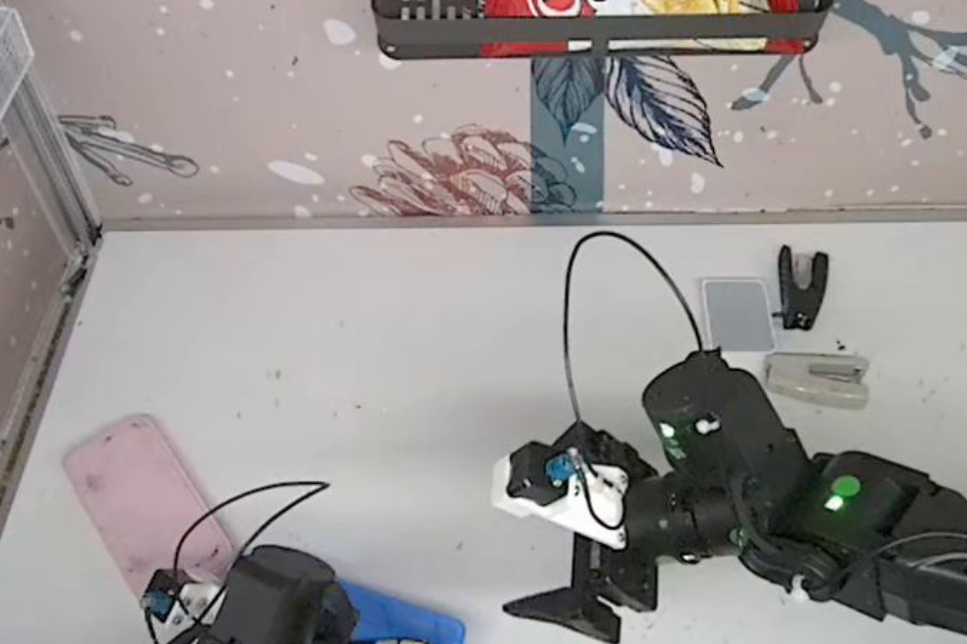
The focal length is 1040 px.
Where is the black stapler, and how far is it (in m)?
(797, 304), 1.122 m
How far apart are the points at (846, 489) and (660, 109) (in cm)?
67.6
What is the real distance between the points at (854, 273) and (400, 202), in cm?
54.2
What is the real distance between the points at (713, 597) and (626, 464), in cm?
28.4
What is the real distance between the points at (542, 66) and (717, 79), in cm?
19.6
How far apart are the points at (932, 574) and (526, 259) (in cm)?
77.5
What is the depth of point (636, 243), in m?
0.570
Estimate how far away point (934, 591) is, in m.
0.533
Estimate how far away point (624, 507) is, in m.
0.673
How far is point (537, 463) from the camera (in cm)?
62.7
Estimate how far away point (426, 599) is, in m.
0.913
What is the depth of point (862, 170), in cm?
122.7
